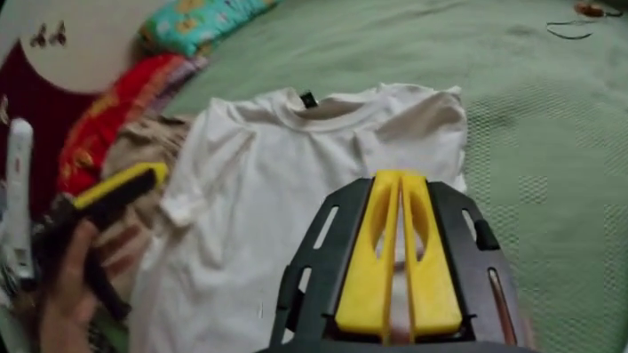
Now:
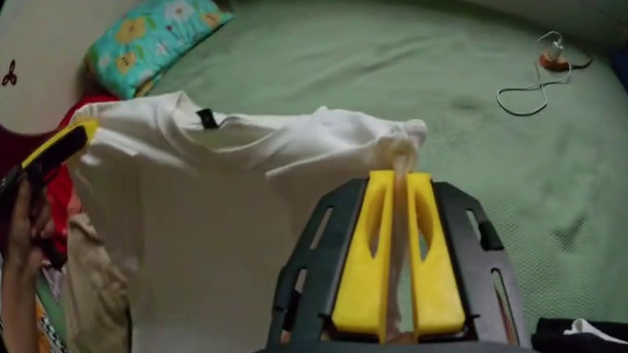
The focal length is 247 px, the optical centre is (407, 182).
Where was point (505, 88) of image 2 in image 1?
[552, 22]
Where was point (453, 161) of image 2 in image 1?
[522, 60]
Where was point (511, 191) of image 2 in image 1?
[581, 81]
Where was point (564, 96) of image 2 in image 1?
[605, 31]
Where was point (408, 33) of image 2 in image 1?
out of view
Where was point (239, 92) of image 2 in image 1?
[306, 35]
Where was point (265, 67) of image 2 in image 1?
[327, 19]
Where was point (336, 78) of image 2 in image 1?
[398, 18]
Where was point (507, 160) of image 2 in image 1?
[570, 63]
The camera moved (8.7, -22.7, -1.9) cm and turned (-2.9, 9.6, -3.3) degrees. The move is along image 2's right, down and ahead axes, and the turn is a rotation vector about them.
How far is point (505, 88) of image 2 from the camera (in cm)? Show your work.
Same point in image 1: (552, 22)
Lens distortion: too large to triangulate
Depth: about 65.9 cm
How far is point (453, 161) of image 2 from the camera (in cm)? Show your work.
Same point in image 1: (522, 60)
Lens distortion: too large to triangulate
Depth: about 49.8 cm
